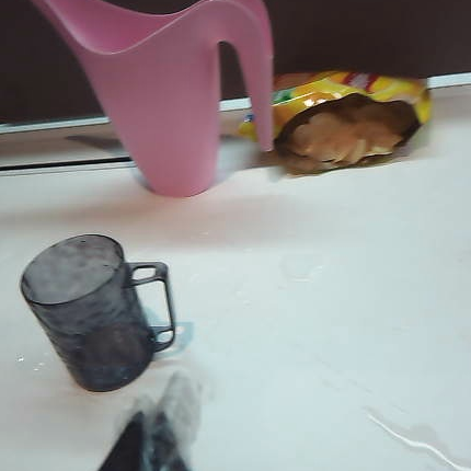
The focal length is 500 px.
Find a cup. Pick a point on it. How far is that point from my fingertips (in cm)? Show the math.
Where the fingertips would meet: at (150, 422), depth ≈ 9.6 cm
Cup: at (77, 285), depth ≈ 37.3 cm
Forward = object depth − fingertip depth = 37.3 − 9.6 = 27.7 cm
Right of the fingertips ≈ -8.1 cm
Down from the fingertips ≈ 0.5 cm
Total distance = √(forward² + right² + down²) = √(27.7² + (-8.1)² + 0.5²) = 28.9 cm
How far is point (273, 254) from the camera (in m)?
0.476
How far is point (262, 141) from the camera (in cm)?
53.4
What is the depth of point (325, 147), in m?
0.586
